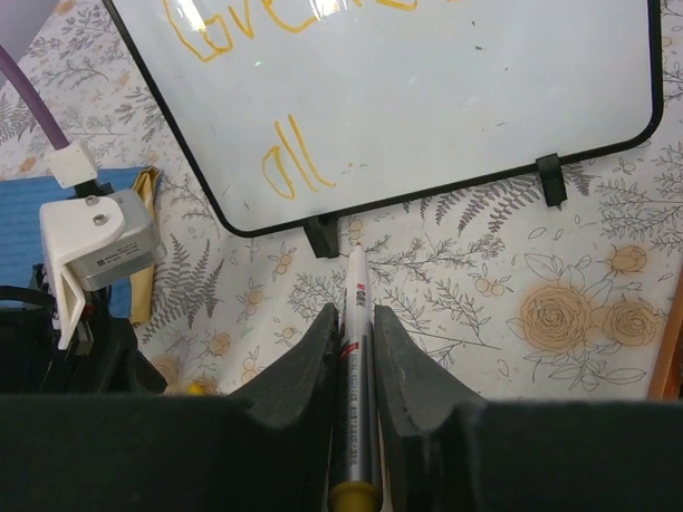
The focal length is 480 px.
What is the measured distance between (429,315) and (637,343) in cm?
12.2

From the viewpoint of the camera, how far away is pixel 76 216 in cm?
22.7

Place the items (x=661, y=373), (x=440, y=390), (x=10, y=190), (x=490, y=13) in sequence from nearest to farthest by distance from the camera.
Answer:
(x=440, y=390) < (x=661, y=373) < (x=490, y=13) < (x=10, y=190)

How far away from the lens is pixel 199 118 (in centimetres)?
32.7

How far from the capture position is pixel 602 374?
0.265 meters

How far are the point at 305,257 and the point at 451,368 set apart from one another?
139 mm

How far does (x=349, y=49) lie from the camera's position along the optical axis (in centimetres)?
28.3

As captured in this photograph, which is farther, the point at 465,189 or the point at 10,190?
the point at 10,190

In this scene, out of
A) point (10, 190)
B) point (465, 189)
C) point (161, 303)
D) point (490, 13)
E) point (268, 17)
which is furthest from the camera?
point (10, 190)

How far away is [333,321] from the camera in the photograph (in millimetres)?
127

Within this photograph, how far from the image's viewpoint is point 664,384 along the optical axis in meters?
0.211

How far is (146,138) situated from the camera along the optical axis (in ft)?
1.644

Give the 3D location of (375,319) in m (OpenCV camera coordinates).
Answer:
(0.010, 0.018, 0.136)

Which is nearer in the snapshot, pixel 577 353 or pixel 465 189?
pixel 577 353

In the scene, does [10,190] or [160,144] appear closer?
[160,144]

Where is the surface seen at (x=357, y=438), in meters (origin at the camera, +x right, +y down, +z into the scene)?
(0.003, 0.037, 0.096)

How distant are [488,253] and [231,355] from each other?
0.655 ft

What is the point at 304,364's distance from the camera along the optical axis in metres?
0.096

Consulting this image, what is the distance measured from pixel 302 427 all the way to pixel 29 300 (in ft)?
0.848

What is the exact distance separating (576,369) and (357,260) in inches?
6.49

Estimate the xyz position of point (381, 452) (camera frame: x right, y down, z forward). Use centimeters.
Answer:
(0.8, 3.9, 9.6)

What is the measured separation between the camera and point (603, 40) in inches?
9.97

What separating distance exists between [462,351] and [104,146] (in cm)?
43.5
